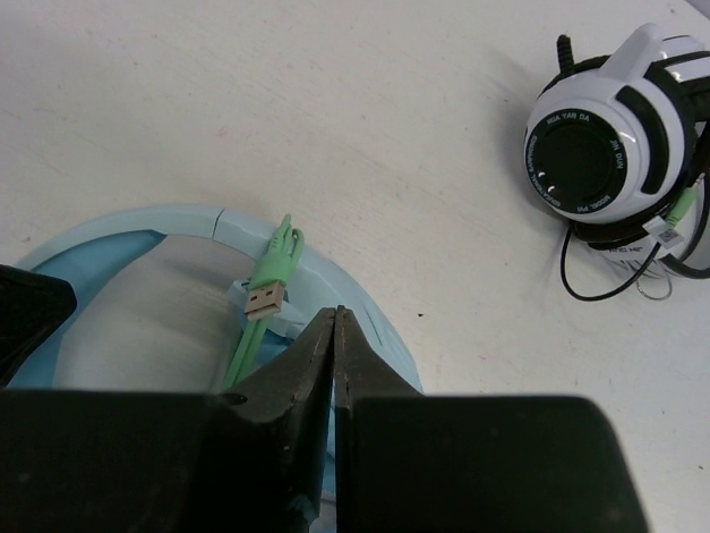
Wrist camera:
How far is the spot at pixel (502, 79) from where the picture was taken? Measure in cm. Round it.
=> About 34 cm.
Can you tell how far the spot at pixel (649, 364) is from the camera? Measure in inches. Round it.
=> 13 in or so.
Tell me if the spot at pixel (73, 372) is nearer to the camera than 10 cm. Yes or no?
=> No.
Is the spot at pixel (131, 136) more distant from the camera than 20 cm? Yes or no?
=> Yes.
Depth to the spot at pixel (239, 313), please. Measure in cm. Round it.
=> 25 cm.
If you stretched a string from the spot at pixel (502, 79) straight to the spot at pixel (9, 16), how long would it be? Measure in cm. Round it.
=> 32 cm or so.
